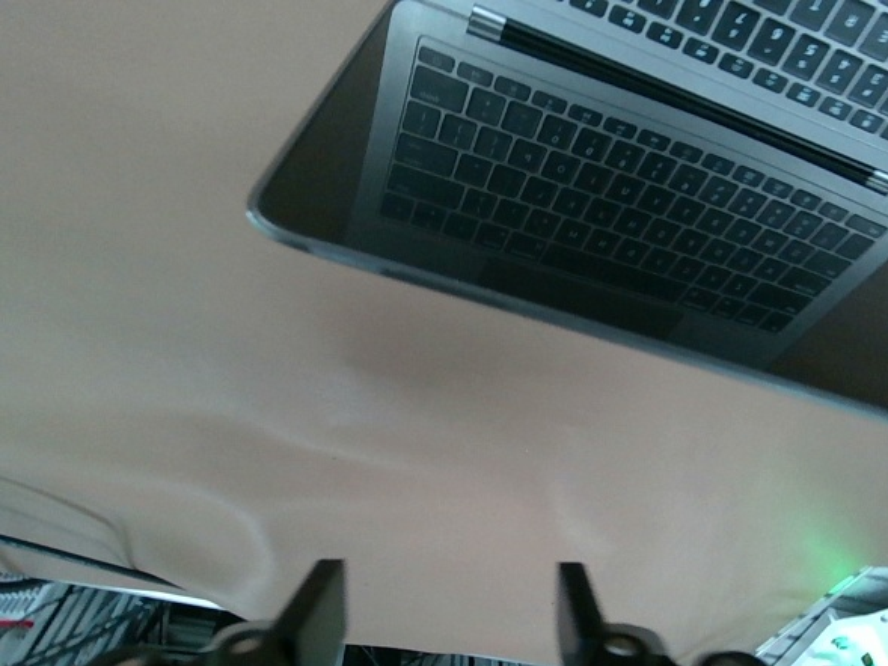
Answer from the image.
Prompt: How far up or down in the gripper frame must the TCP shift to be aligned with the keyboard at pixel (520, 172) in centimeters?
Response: About 15.0 cm up.

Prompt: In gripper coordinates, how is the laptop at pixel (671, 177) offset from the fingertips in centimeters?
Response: 10.5 cm right, 14.8 cm up and 14.8 cm forward in the hand's frame.

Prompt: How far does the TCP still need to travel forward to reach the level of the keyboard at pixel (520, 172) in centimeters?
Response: 14.6 cm along the approach axis.

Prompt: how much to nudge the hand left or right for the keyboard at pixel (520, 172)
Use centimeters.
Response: Just about 2.7 cm right.

